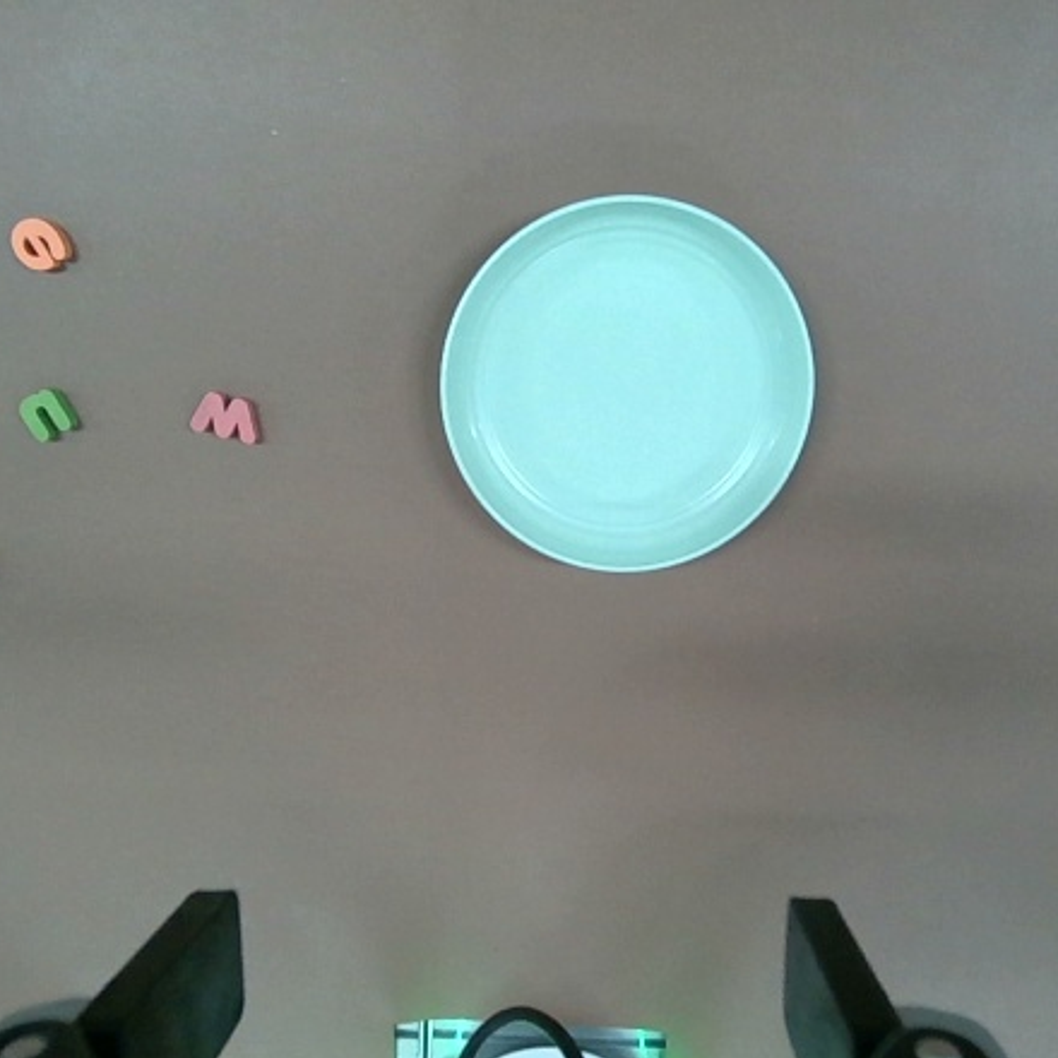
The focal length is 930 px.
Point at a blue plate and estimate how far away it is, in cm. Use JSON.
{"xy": [628, 349], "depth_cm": 50.4}
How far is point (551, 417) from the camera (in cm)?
51.5
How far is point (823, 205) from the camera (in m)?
0.49
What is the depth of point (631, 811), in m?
0.61
